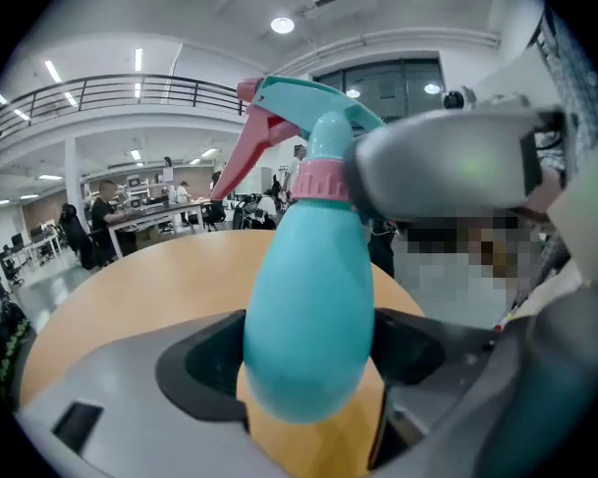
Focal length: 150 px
how far away is the pink collar at (x=320, y=181) from the camera in this shot
approx. 5.8 cm

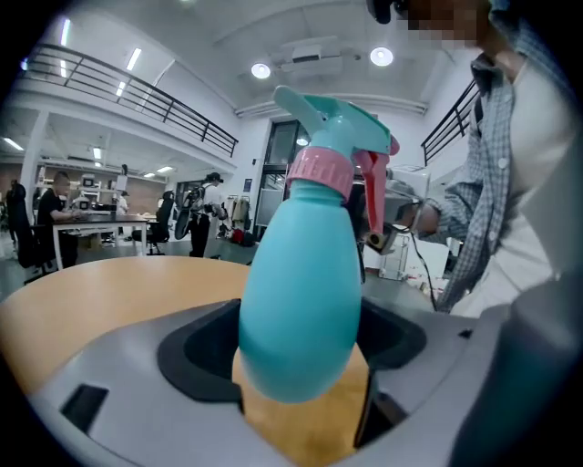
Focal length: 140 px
how far away is pixel (x=191, y=264) from the camera in this shot
approx. 50.0 cm

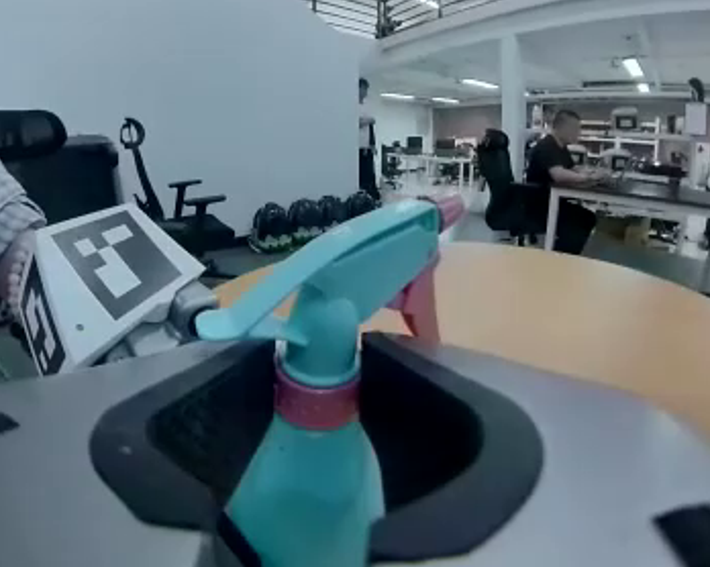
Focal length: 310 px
how far away is the collar at (x=317, y=400) from the camera in this shot
approx. 10.8 cm

